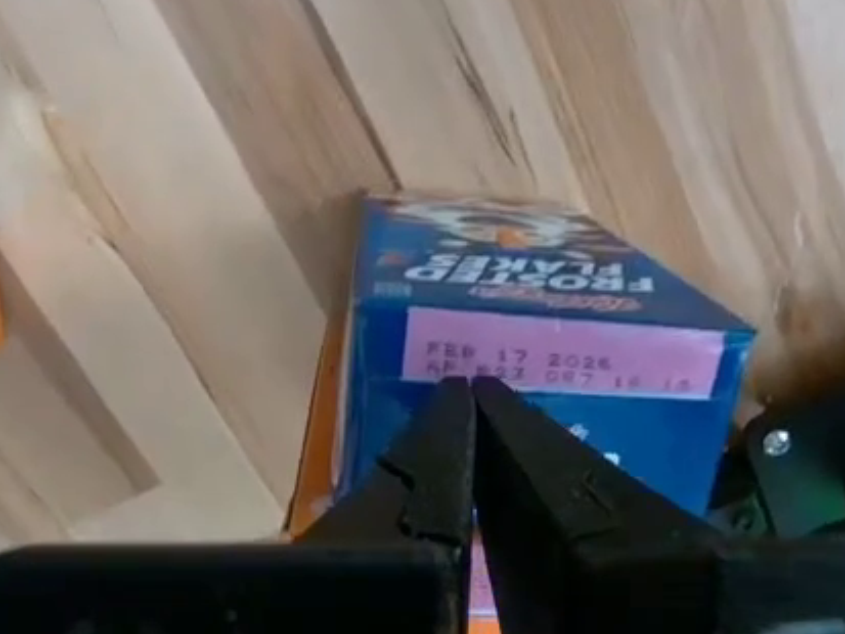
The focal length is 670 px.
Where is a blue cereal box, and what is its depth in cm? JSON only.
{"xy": [535, 330], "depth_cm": 10.9}
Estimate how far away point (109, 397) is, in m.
0.242
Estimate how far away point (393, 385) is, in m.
0.110
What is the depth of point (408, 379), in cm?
11.0
